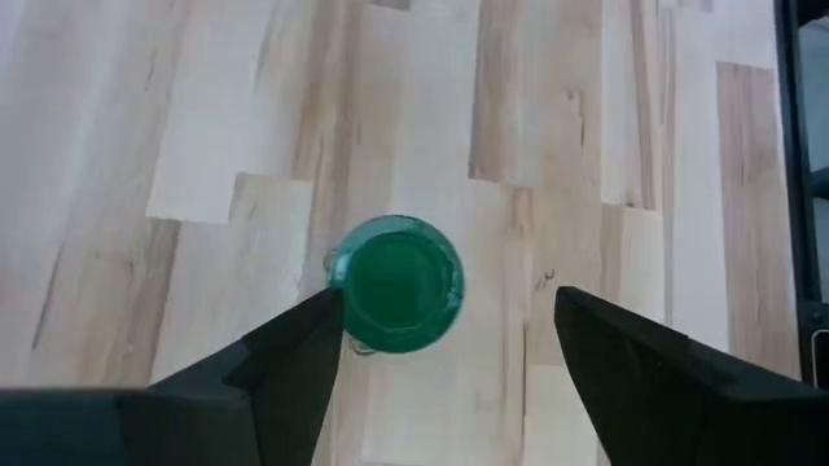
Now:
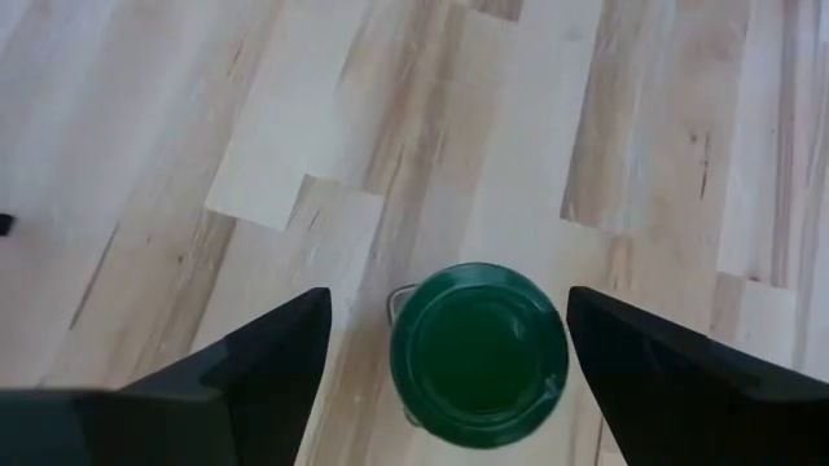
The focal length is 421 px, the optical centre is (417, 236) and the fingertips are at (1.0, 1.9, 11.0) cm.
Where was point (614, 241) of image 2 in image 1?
[516, 191]
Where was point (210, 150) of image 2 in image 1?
[142, 163]
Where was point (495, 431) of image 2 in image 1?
[420, 335]
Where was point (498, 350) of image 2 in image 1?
[411, 280]
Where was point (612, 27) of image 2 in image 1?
[492, 7]
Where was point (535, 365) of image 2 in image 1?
[441, 287]
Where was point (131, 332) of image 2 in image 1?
[95, 341]
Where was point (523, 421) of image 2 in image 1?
[439, 323]
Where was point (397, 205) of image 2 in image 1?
[325, 187]
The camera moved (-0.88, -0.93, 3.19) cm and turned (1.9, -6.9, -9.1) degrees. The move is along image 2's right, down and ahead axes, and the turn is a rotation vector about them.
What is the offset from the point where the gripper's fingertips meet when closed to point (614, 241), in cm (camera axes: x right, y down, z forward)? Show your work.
Match in image 1: (516, 191)
Lens distortion: small
Corrected for the turn = (516, 191) rotated by (-1.9, 6.9, 9.1) degrees = (576, 224)
Shift in x = 576 - 614 = -38 px
Pixels from centre = 576 - 417 = 159 px
Depth = (focal length · move right - pixels from centre · move ahead) / shift = (421 · (-0.88) - 159 · 3.19) / (-38) = (-370.48 - 507.21) / (-38) = -877.69 / (-38) = 23.1 cm
Right of the camera = (x - centre x) · depth / focal length = (614 - 417) · 23.1 / 421 = 10.8 cm
Down from the camera = (y - centre y) · depth / focal length = (241 - 236) · 23.1 / 421 = 0.3 cm
From the fingertips = (right, down, depth) - fingertips = (10.8, 0.3, 23.1) - (1.0, 1.9, 11.0) = (9.8, -1.6, 12.1) cm
Between the fingers? no
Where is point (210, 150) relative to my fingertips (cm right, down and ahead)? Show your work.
Match in image 1: (142, 163)
Lens distortion: small, but there's too little parallax to triangulate reliably
Depth ≈ 21.8 cm
Right of the camera = (x - centre x) · depth / focal length = (210 - 417) · 21.8 / 421 = -10.7 cm
Down from the camera = (y - centre y) · depth / focal length = (150 - 236) · 21.8 / 421 = -4.5 cm
From the fingertips = (right, down, depth) - fingertips = (-10.7, -4.5, 21.8) - (1.0, 1.9, 11.0) = (-11.7, -6.4, 10.8) cm
Between the fingers? no
